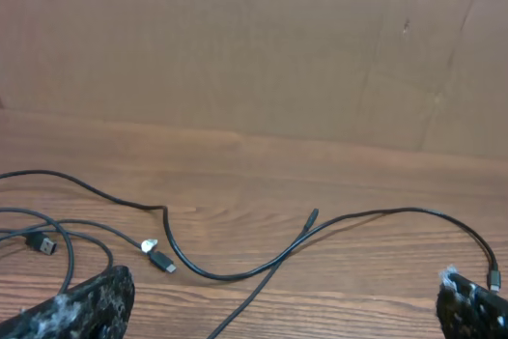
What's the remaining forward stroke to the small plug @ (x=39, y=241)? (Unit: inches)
About 6.8 in.

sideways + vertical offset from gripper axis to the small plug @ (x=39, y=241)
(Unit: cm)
The gripper should go 24.4 cm to the left and 12.0 cm down.

